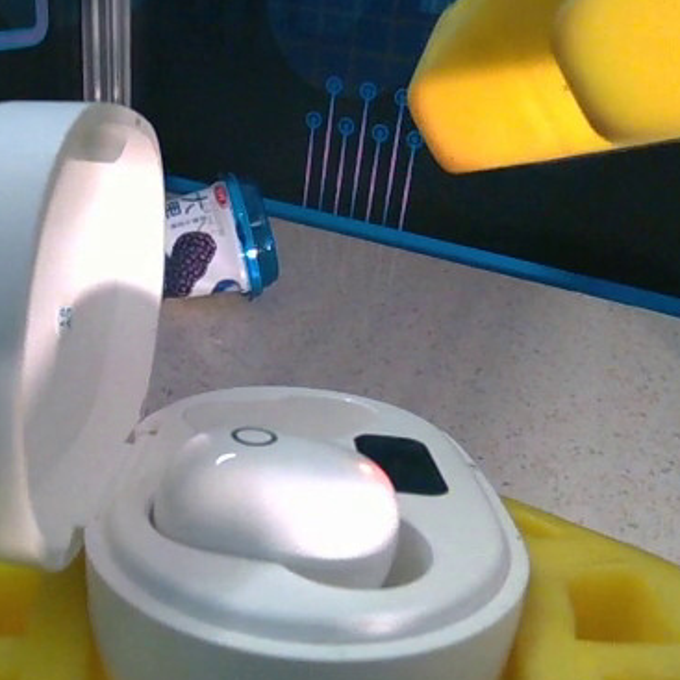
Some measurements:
what depth is the smooth white seated earbud at
In meters, please.
Answer:
0.058 m
How long is the smooth white seated earbud in reality, in meters?
Answer:
0.020 m
